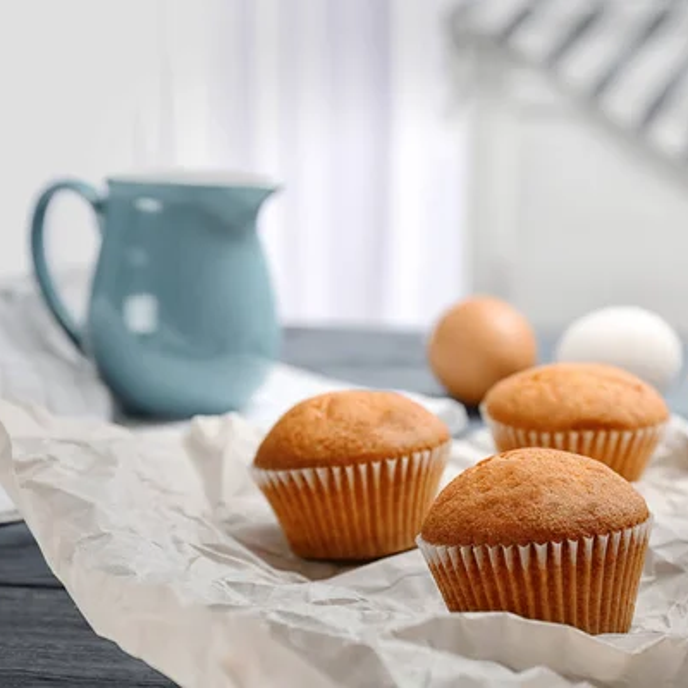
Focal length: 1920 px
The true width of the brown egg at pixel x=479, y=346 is 4 cm.
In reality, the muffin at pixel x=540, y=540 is 7 cm wide.
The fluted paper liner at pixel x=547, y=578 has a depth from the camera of 60 cm.
